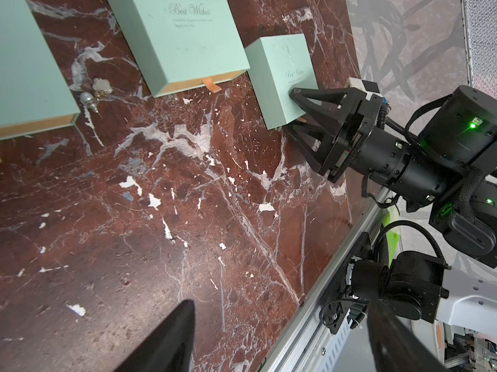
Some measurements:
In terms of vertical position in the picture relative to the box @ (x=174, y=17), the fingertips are further down.
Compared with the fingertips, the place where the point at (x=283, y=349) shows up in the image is lower.
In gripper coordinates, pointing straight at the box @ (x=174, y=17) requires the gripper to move up.
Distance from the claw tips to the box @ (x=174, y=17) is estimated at 21 centimeters.
